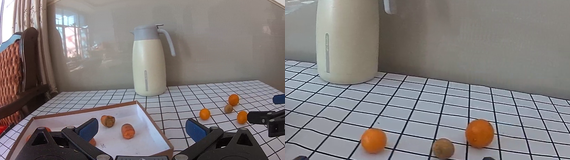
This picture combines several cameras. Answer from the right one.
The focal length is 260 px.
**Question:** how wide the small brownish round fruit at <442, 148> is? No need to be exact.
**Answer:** Width-wise, the small brownish round fruit at <442, 148> comes in at 28 mm.

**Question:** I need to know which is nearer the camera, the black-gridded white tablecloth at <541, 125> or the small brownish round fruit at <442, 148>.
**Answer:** Depth-wise, of the black-gridded white tablecloth at <541, 125> and the small brownish round fruit at <442, 148>, the nearer is the small brownish round fruit.

